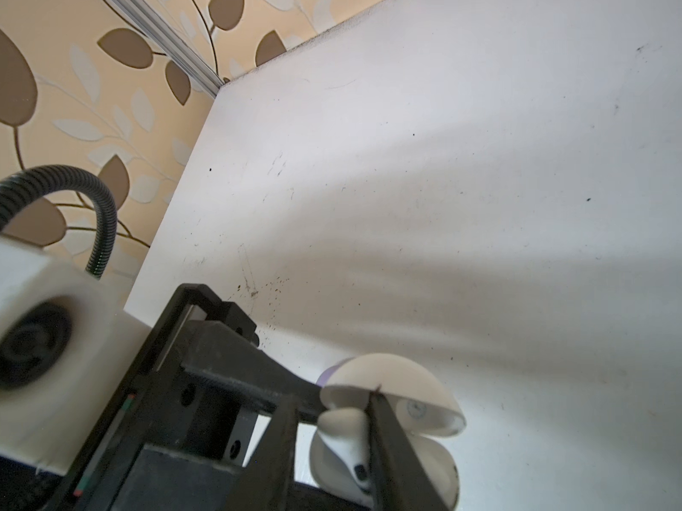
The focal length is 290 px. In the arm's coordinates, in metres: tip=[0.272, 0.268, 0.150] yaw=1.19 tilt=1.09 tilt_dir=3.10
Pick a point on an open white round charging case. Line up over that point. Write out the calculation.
Open white round charging case: at (394, 384)
Spot straight below the gripper: (331, 412)
Offset right in the picture ~ 0.021 m
Offset up in the picture ~ 0.007 m
Picture right, in the arm's axes = (cos(yaw), sin(yaw)) = (cos(1.19), sin(1.19)) = (0.372, 0.928)
Picture up, in the arm's axes = (-sin(yaw), cos(yaw)) = (-0.928, 0.372)
Move = offset right * picture right + offset up * picture up = 0.021 * (0.372, 0.928) + 0.007 * (-0.928, 0.372) = (0.001, 0.022) m
Target = tip + move = (0.272, 0.268) + (0.001, 0.022) = (0.273, 0.290) m
Length of the move = sqrt(0.001**2 + 0.022**2) = 0.022 m
Already lined up (within 0.02 m)? 0.022 >= 0.02, so no
